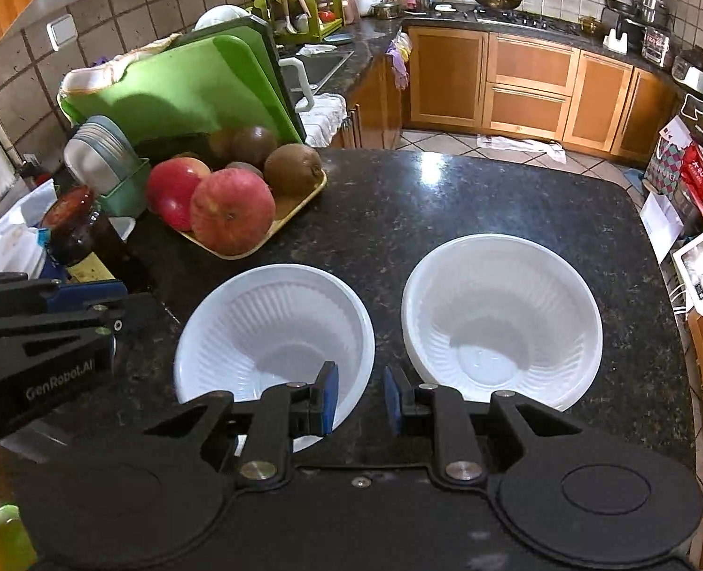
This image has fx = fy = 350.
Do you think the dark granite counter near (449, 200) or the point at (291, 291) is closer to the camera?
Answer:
The point at (291, 291).
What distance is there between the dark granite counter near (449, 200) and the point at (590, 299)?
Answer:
20 cm.
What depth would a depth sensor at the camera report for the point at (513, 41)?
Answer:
160 cm.
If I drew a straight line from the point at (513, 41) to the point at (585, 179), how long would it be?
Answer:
197 cm.
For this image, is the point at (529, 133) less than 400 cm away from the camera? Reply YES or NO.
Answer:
YES.
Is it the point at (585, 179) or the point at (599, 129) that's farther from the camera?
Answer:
The point at (599, 129).
